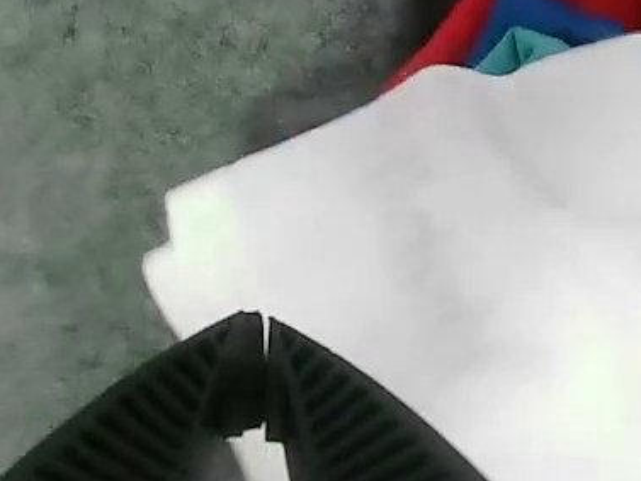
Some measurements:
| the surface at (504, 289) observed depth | 213mm |
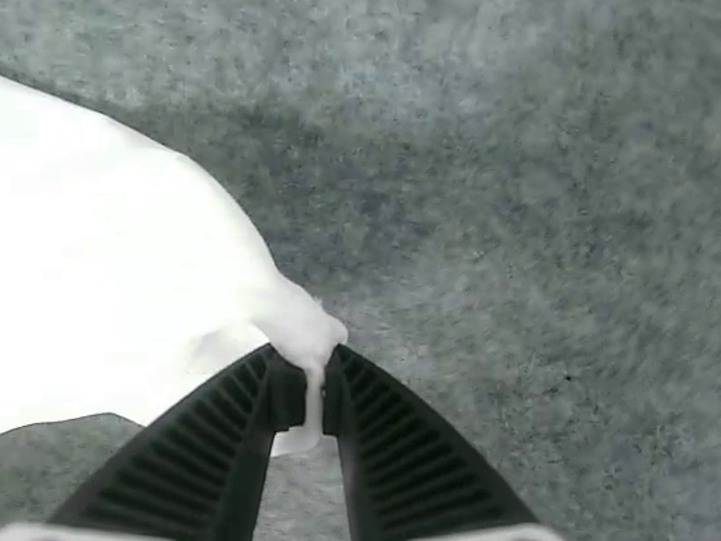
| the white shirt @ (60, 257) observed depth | 162mm |
